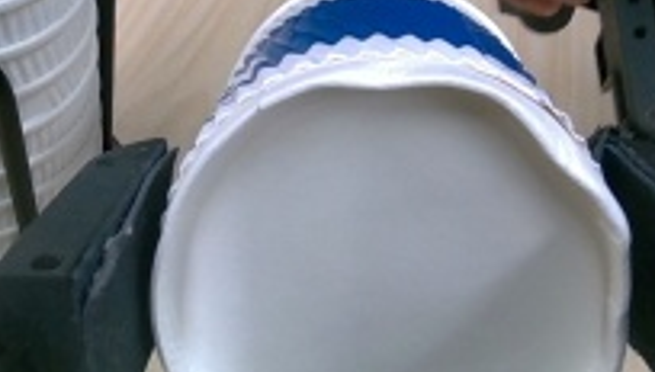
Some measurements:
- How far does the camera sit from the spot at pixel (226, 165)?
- ~8 centimeters
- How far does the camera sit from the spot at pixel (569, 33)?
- ~45 centimeters
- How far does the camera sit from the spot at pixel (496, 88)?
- ~7 centimeters
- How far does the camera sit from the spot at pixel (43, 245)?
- ~7 centimeters
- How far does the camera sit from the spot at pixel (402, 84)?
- ~7 centimeters
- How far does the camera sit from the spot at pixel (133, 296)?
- ~8 centimeters
